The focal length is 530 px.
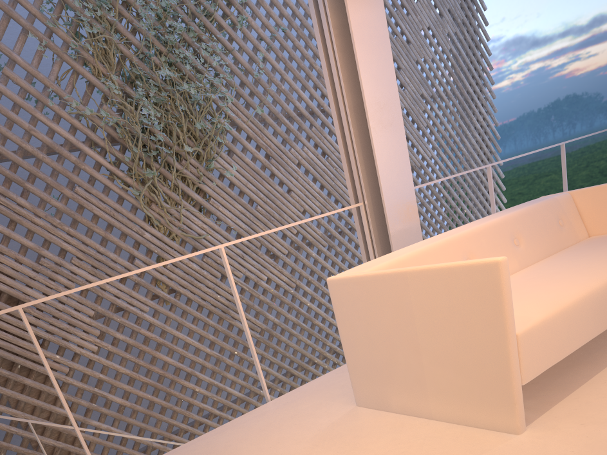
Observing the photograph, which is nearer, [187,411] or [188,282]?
[187,411]

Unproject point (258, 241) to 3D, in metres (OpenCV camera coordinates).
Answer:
(-0.28, 0.09, 3.53)

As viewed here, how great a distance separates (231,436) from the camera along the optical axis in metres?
1.39

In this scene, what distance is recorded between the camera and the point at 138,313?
9.42 feet

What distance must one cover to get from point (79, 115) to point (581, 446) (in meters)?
2.76

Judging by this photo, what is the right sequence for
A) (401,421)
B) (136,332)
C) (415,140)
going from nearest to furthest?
(401,421), (136,332), (415,140)

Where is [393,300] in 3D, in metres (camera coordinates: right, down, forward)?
(0.20, 0.15, 1.20)

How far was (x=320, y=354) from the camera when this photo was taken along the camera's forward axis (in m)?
3.80

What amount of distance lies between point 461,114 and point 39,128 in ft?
11.0

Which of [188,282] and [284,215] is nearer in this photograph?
[188,282]

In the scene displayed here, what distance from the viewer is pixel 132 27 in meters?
3.18

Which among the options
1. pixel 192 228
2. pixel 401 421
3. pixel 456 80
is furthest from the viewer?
pixel 456 80

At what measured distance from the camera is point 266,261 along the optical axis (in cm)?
354

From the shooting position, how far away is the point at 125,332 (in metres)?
4.25

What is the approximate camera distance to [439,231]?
191 inches

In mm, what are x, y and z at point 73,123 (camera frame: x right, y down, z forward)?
(-1086, -449, 2880)

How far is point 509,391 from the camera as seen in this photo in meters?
1.00

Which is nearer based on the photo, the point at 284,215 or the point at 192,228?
the point at 192,228

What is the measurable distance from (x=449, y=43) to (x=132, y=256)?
3403 mm

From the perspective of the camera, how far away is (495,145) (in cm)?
562

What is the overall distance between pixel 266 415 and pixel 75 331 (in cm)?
153

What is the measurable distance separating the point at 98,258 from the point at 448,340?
216 cm

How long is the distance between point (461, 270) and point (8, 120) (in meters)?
2.40
